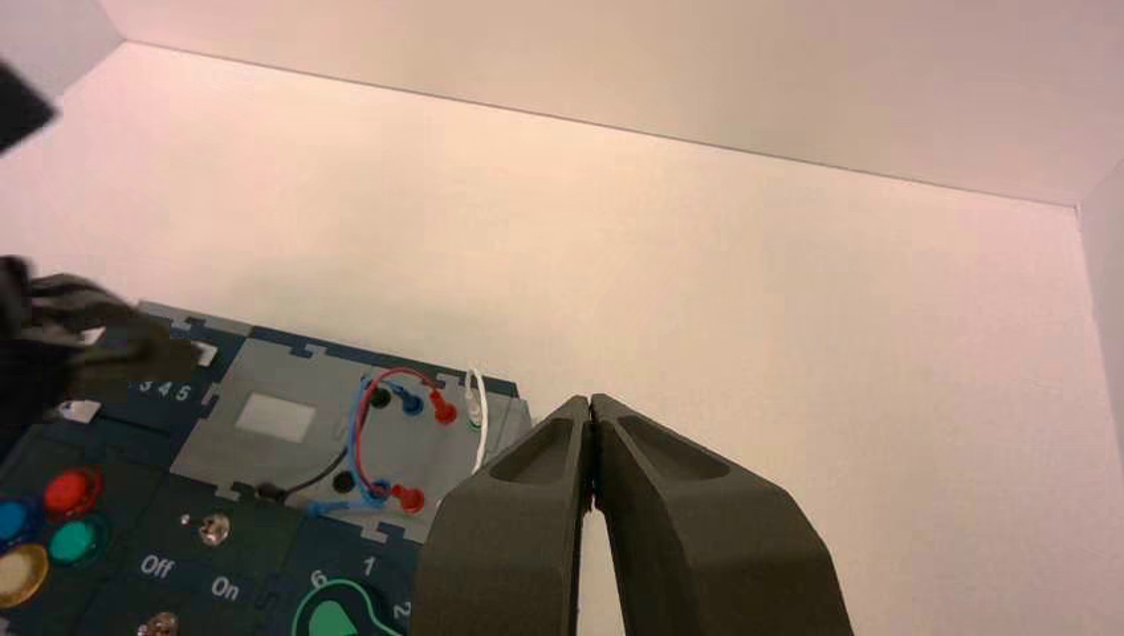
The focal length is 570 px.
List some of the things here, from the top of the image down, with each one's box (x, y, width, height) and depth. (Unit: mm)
blue wire: [306, 376, 80, 139], 326 mm
red push button: [44, 468, 59, 54], 337 mm
green push button: [48, 518, 57, 48], 323 mm

